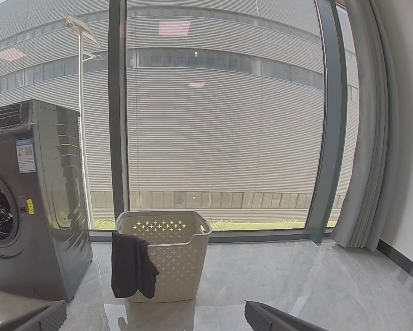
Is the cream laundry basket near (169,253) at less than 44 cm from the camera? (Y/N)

N

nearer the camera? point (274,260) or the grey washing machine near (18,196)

grey washing machine near (18,196)

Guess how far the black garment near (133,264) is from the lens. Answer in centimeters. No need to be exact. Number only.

57

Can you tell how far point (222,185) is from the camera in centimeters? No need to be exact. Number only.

130

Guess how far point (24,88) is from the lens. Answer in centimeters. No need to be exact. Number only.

91

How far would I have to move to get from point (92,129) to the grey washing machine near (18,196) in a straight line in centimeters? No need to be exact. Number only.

68

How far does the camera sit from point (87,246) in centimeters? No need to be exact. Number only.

81

